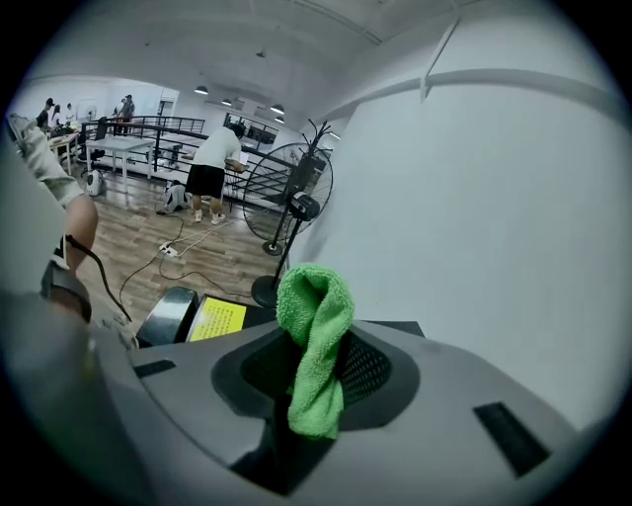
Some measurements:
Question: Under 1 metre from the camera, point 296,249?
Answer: No.

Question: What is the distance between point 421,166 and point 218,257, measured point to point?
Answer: About 1.951 metres apart.

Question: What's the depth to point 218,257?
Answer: Close to 1.555 metres.

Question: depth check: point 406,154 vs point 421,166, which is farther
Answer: Farther: point 406,154

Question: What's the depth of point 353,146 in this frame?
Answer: The camera is 1.182 metres from point 353,146.

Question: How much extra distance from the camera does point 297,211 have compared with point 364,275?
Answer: Estimated 0.197 metres.

